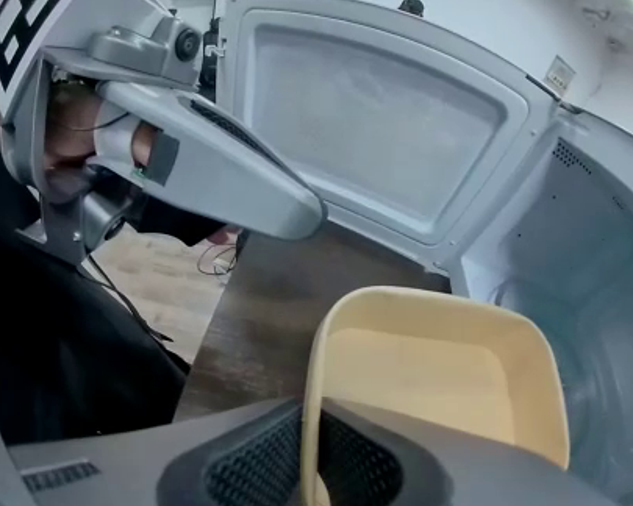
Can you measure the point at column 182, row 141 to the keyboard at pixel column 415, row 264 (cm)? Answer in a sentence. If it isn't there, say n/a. n/a
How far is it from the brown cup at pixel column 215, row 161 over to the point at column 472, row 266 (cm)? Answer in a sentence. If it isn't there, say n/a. n/a
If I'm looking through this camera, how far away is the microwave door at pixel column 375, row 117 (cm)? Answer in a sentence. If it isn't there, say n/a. I'd estimate 23.4 cm.
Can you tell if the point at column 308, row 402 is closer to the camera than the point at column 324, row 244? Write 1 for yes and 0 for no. 1
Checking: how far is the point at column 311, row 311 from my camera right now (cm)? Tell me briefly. Depth: 23.2 cm.
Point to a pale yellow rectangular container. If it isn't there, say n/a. column 438, row 383
